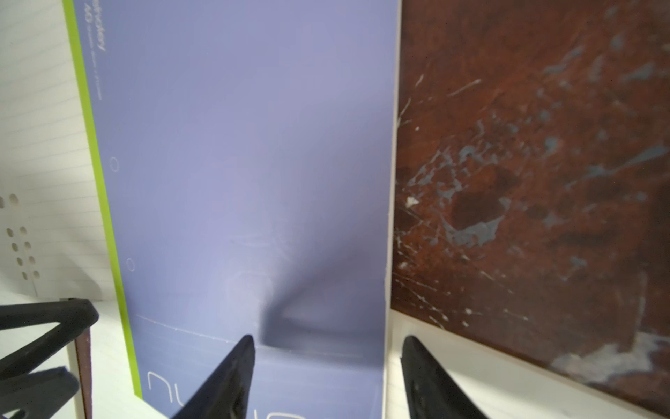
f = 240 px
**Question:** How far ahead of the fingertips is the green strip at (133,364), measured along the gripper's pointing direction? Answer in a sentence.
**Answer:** Looking down the gripper's axis, the fingertips are behind the green strip at (133,364) by 3.0cm.

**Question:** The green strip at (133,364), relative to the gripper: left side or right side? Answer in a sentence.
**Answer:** To line up with the green strip at (133,364), the gripper must shift left.

